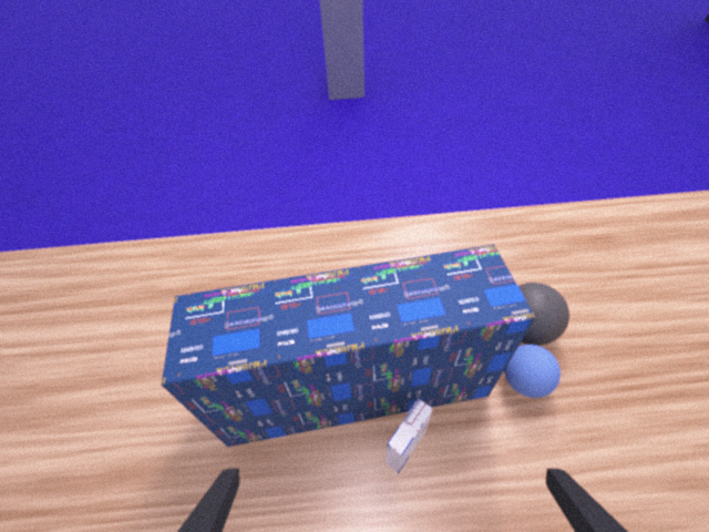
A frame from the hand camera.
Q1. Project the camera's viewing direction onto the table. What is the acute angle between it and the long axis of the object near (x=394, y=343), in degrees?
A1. 83 deg

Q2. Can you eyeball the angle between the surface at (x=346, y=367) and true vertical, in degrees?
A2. 0 deg

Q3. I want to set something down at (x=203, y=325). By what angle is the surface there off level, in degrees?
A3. 0 deg

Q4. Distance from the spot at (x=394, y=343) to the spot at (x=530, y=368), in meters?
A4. 0.142 meters

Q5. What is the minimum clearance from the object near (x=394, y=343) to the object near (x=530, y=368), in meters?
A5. 0.014 meters

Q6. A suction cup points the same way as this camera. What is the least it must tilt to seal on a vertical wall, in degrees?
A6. 50 deg

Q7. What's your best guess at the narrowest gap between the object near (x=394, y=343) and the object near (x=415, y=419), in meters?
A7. 0.009 meters

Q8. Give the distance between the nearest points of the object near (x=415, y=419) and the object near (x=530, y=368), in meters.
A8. 0.079 meters

